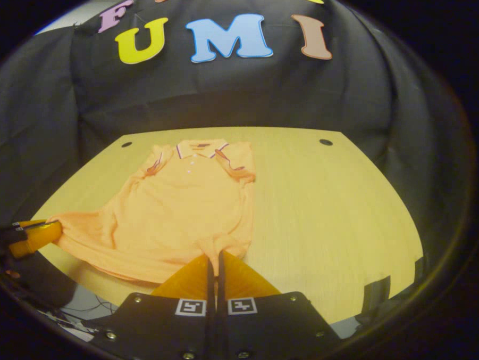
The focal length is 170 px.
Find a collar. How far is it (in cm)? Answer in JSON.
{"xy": [203, 147], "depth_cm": 55.6}
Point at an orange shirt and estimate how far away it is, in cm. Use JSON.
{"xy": [174, 218], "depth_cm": 32.3}
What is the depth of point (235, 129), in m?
0.696
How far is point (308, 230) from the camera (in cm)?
26.4
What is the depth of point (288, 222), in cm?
28.5
